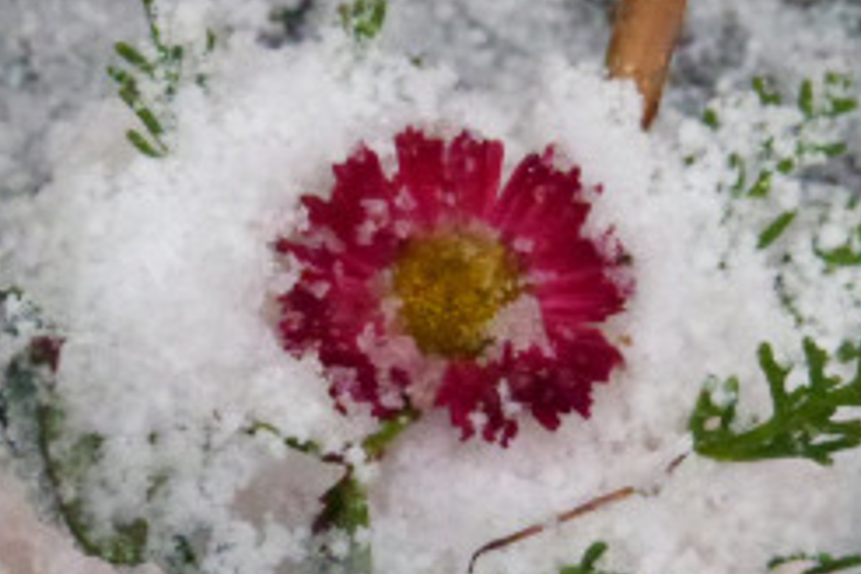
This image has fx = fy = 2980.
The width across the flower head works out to three centimetres.
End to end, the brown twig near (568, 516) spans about two centimetres.
